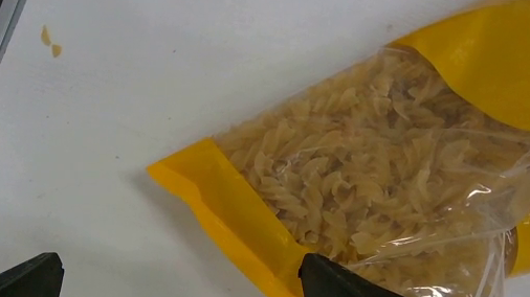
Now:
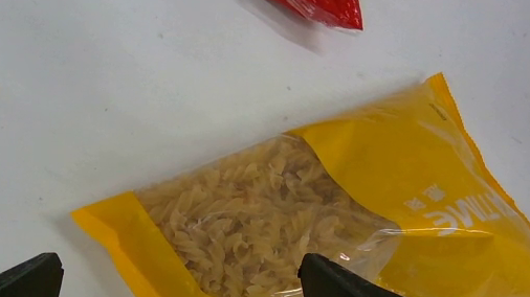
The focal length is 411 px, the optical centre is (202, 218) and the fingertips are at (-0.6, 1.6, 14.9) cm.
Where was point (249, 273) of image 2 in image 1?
[354, 219]
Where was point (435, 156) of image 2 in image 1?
out of view
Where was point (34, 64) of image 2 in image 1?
[94, 14]
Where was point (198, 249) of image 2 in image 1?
[290, 195]
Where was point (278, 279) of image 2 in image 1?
[392, 223]
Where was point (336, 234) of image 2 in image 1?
[467, 162]
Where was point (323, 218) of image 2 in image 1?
[447, 143]
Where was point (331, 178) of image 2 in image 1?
[455, 93]
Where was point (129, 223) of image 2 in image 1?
[209, 173]
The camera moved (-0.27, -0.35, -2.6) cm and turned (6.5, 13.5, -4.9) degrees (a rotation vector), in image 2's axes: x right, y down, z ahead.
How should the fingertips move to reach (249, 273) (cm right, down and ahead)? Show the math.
In image 1: (354, 219)
Lens distortion: small
Corrected for the turn = (354, 219) rotated by (-6.5, -13.5, 4.9) degrees = (249, 273)
Parallax in x = 249 − 249 = 0 px, too small to triangulate
Depth by eye ≈ 20.8 cm
Right of the camera = (x − centre x) × depth / focal length = (249 − 202) × 20.8 / 411 = 2.4 cm
Down from the camera = (y − centre y) × depth / focal length = (273 − 218) × 20.8 / 411 = 2.8 cm
From the fingertips = (right, down, depth) − fingertips = (2.4, 2.8, 20.8) − (-0.6, 1.6, 14.9) = (3.0, 1.2, 5.9) cm
Between the fingers? no
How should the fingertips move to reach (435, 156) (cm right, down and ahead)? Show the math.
In image 1: out of view, so can't triangulate
Depth by eye ≈ 23.4 cm
Right of the camera ≈ 13.4 cm
Down from the camera ≈ -3.6 cm
From the fingertips = (right, down, depth) − fingertips = (13.4, -3.6, 23.4) − (-0.6, 1.6, 14.9) = (14.0, -5.2, 8.5) cm
Between the fingers? no
